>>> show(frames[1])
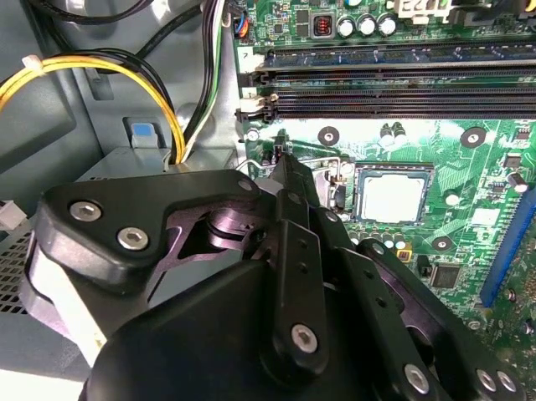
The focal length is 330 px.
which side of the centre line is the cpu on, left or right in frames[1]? right
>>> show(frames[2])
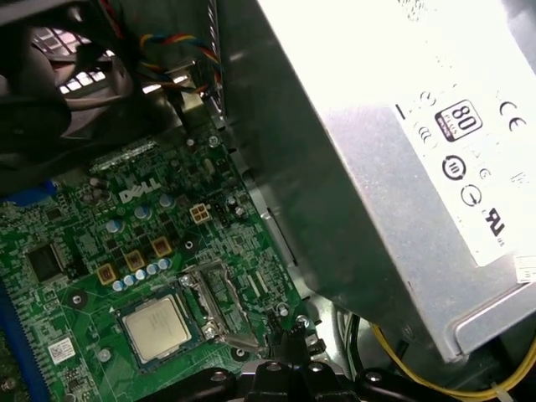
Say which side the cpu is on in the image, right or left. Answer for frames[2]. left
